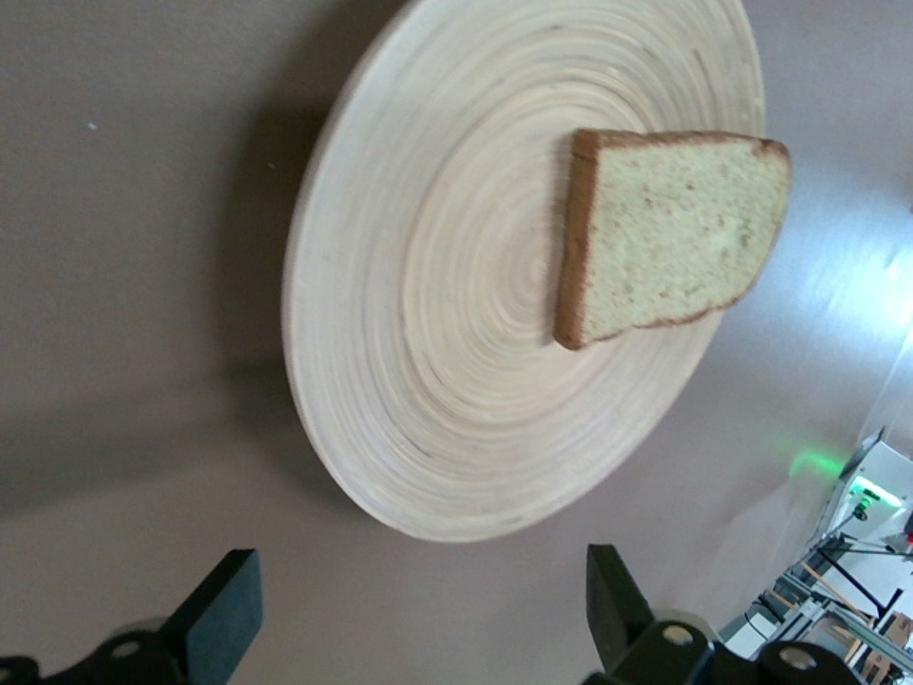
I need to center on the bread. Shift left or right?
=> right
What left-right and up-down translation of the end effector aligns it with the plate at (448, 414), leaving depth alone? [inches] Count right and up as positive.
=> (0.1, 0.7)
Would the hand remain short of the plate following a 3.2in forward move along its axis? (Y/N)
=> Y.
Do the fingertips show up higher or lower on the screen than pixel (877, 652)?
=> Higher.
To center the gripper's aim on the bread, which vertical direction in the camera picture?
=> up
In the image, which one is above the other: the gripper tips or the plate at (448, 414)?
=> The plate at (448, 414).
